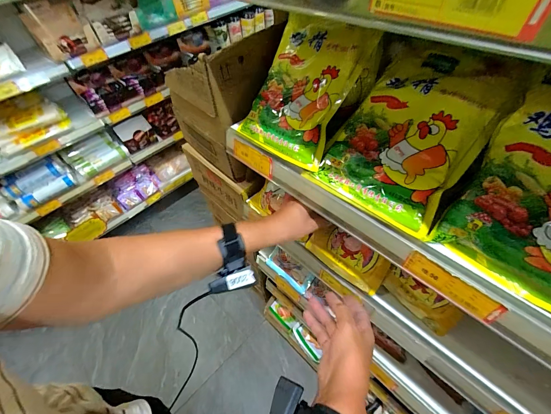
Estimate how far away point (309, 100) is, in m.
0.384
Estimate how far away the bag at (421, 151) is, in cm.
35.7
